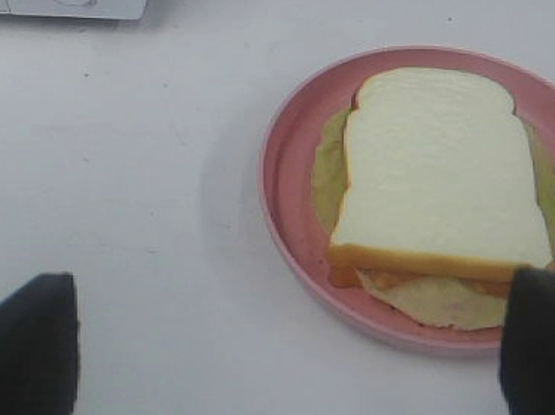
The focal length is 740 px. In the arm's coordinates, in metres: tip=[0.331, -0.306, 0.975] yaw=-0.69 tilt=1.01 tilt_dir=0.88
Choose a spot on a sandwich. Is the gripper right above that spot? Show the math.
Sandwich: at (441, 177)
Spot straight below the gripper: below the image
Gap right in the image ≈ 0.088 m
Gap up in the image ≈ 0.168 m
Image right, in the arm's axes = (cos(yaw), sin(yaw)) = (cos(-0.69), sin(-0.69)) = (0.771, -0.637)
Image up, in the arm's axes = (-sin(yaw), cos(yaw)) = (0.637, 0.771)
Move = gap right · image right + gap up · image up = 0.088 · (0.771, -0.637) + 0.168 · (0.637, 0.771) = (0.175, 0.073) m
New position = tip + move = (0.331, -0.306) + (0.175, 0.073) = (0.506, -0.233) m
Distance to move = √(0.175² + 0.073²) = 0.190 m
Lined up (within 0.02 m)? 0.190 ≥ 0.02, so no
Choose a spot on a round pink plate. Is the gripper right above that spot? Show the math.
Round pink plate: at (295, 207)
Spot straight below the gripper: below the image
Gap right in the image ≈ 0.012 m
Gap up in the image ≈ 0.176 m
Image right, in the arm's axes = (cos(yaw), sin(yaw)) = (cos(-0.69), sin(-0.69)) = (0.771, -0.637)
Image up, in the arm's axes = (-sin(yaw), cos(yaw)) = (0.637, 0.771)
Move = gap right · image right + gap up · image up = 0.012 · (0.771, -0.637) + 0.176 · (0.637, 0.771) = (0.121, 0.128) m
New position = tip + move = (0.331, -0.306) + (0.121, 0.128) = (0.452, -0.178) m
Distance to move = √(0.121² + 0.128²) = 0.176 m
Lined up (within 0.02 m)? 0.176 ≥ 0.02, so no
